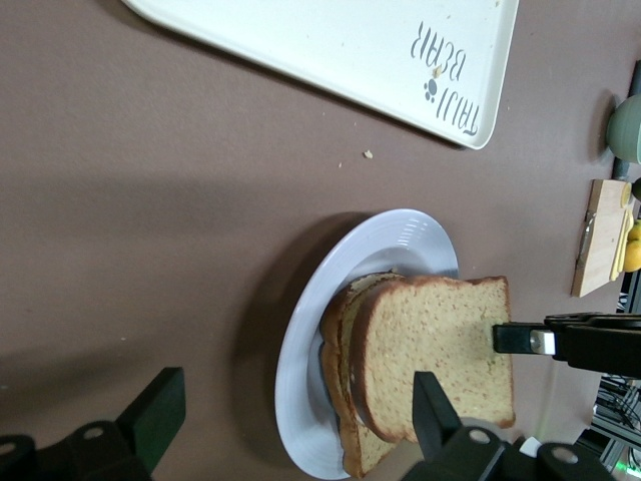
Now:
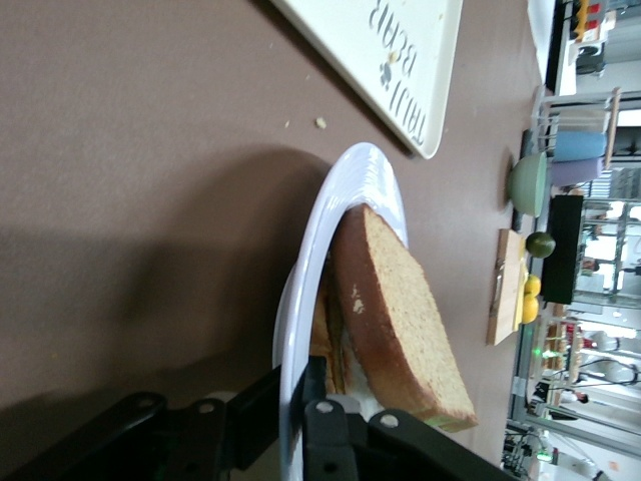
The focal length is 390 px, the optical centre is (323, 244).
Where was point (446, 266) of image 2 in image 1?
[511, 232]
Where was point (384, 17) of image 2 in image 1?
[426, 41]
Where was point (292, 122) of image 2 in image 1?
[344, 162]
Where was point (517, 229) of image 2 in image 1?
[619, 176]
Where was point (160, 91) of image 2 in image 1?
[253, 177]
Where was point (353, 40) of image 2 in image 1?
[394, 77]
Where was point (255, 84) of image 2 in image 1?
[314, 147]
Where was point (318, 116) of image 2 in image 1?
[366, 150]
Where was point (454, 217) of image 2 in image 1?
[521, 186]
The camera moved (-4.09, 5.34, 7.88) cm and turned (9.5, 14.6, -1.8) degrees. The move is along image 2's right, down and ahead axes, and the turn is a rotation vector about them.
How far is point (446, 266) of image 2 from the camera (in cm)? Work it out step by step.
In image 1: (511, 232)
Lens distortion: small
With the camera's turn undone = (511, 232) rotated by (-9.5, -14.6, 1.8) degrees = (400, 300)
Disparity in x = 400 - 446 = -46 px
Pixels from centre = 400 - 323 = 77 px
Depth = (focal length × move right - pixels from centre × move ahead) / disparity = (390 × (-4.09) - 77 × 7.88) / (-46) = (-1595.1 - 606.76) / (-46) = -2201.86 / (-46) = 47.9 cm
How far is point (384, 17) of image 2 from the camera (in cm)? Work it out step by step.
In image 1: (426, 41)
Lens distortion: small
With the camera's turn undone = (426, 41) rotated by (-9.5, -14.6, 1.8) degrees = (326, 124)
Disparity in y = 124 - 17 = 107 px
Pixels from centre = 124 - 244 = -120 px
Depth = (focal length × move down - pixels from centre × move ahead) / disparity = (390 × 5.34 - (-120) × 7.88) / 107 = (2082.6 - (-945.6)) / 107 = 3028.2 / 107 = 28.3 cm
